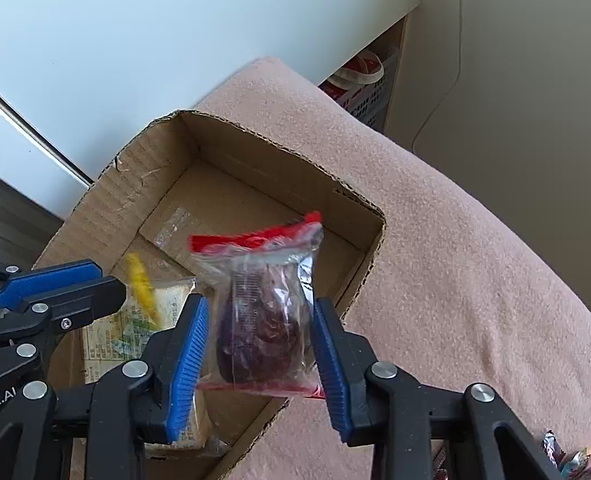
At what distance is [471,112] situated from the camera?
60.9 centimetres

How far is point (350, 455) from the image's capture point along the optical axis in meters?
0.19

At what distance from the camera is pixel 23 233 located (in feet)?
1.14

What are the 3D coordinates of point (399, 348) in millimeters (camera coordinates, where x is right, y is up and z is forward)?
(69, -71, 208)

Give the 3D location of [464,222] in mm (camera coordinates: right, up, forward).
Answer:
(126, 11, 229)

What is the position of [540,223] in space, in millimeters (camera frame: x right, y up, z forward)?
(592, 29, 658)

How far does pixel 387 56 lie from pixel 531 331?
23.94 inches

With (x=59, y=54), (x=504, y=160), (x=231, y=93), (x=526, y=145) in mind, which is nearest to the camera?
(x=59, y=54)

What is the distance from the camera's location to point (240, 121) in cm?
27.2

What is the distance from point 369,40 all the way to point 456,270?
41.8 cm

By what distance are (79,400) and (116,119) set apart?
23.9cm

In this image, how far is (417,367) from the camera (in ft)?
0.66

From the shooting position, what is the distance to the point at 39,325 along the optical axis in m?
0.09

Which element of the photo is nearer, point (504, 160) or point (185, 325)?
point (185, 325)

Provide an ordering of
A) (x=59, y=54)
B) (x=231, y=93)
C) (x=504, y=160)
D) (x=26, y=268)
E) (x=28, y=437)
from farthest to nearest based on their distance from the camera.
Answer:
(x=504, y=160) > (x=26, y=268) > (x=231, y=93) > (x=59, y=54) > (x=28, y=437)

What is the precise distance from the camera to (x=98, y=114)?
217 millimetres

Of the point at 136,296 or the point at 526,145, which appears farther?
the point at 526,145

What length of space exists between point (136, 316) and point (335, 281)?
0.420 feet

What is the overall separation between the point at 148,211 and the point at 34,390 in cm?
20.3

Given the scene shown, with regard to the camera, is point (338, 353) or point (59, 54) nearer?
point (338, 353)

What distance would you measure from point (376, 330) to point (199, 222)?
145 mm

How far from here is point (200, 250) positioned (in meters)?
0.14

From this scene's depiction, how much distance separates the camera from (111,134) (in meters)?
0.24
